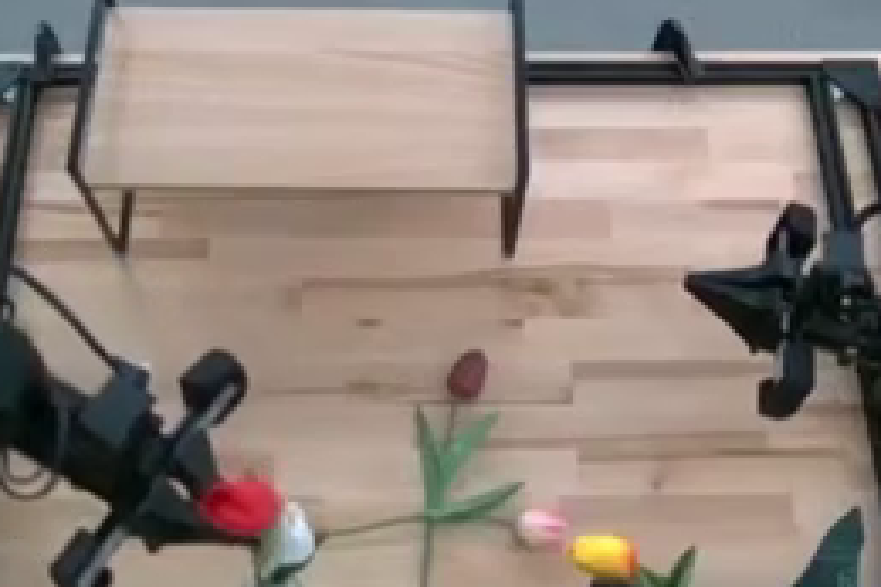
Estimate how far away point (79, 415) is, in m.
0.65
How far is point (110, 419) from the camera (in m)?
0.65
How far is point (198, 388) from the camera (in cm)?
72.0
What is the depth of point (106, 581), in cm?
69.2
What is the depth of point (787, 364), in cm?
80.8
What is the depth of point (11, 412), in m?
0.67
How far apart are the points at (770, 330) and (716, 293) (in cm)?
5.1
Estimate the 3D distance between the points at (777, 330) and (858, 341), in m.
0.07
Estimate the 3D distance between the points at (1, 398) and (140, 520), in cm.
11.3
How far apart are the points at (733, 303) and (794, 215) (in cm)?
10.0
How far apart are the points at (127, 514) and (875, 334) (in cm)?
58.1
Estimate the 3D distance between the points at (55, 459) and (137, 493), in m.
0.07
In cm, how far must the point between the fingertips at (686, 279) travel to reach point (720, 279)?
2.7
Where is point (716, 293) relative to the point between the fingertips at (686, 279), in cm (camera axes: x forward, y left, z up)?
-1.4, -2.1, -1.0
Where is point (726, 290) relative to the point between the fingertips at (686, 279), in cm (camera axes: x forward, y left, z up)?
-1.5, -2.9, -0.7
